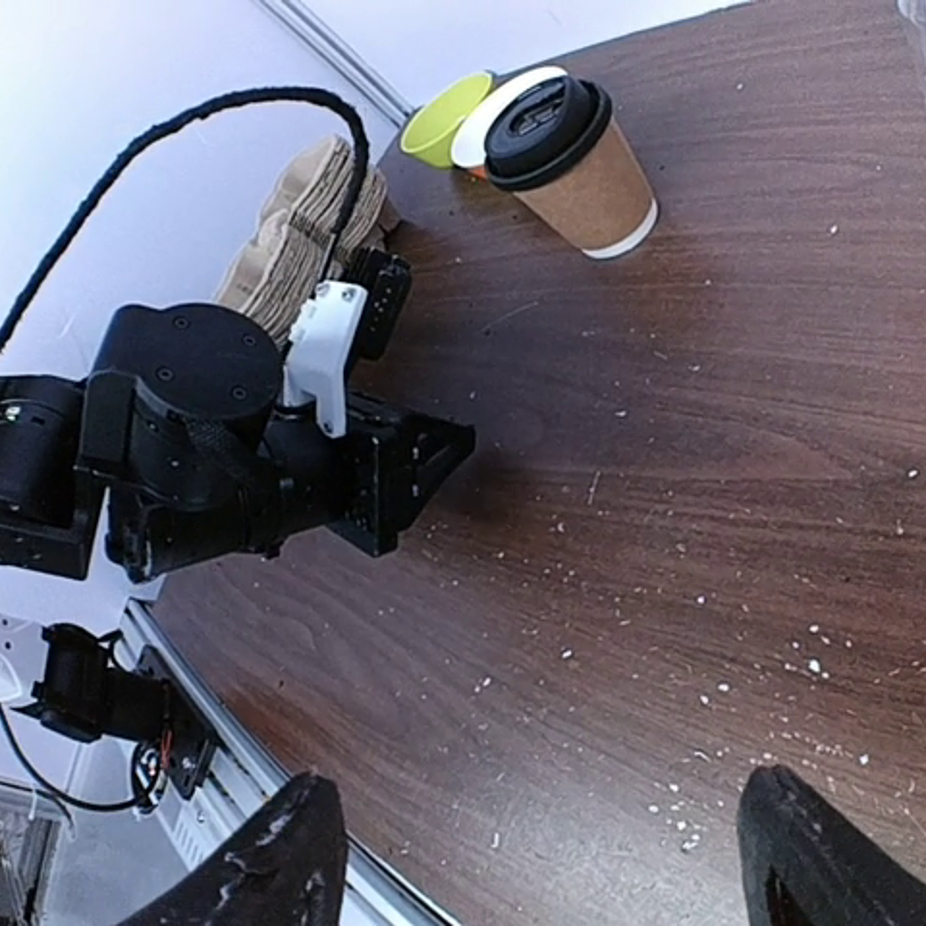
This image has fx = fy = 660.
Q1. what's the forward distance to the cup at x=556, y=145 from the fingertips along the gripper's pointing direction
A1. 31.5 centimeters.

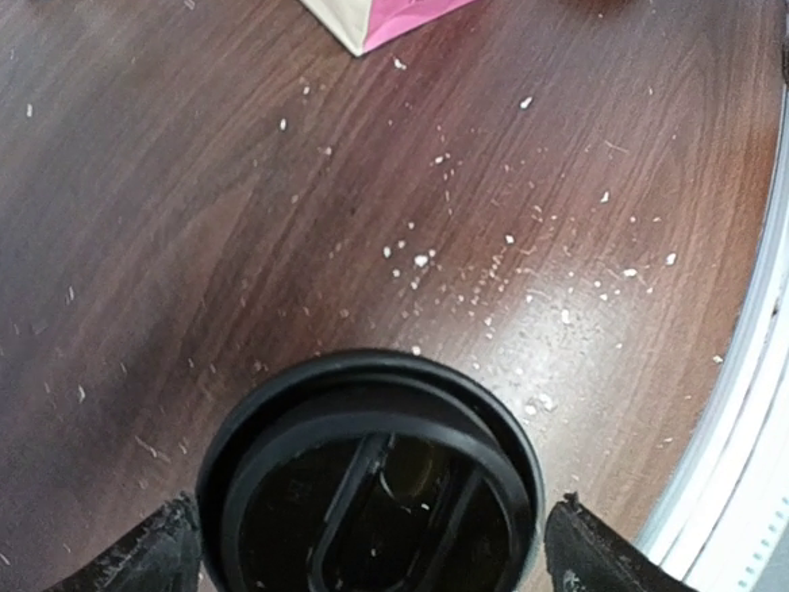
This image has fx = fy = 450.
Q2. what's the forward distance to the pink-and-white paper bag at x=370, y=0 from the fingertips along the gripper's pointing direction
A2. 13.8 centimeters.

